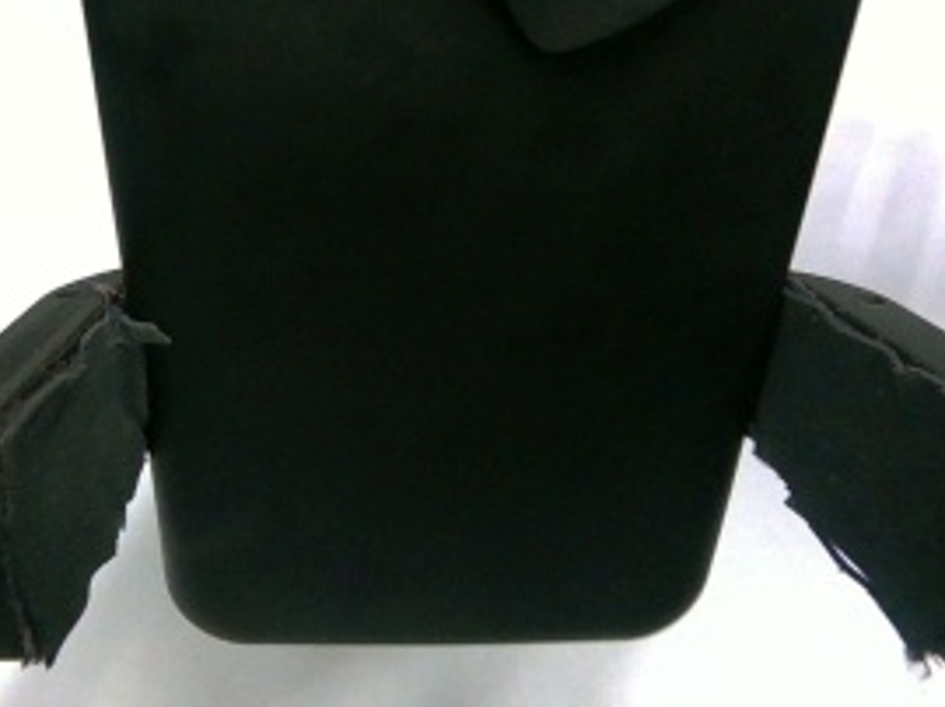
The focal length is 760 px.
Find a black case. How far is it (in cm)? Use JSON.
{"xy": [460, 225], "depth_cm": 7.8}
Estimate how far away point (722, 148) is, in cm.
7.5
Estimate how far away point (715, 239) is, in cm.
8.0
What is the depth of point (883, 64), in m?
0.274
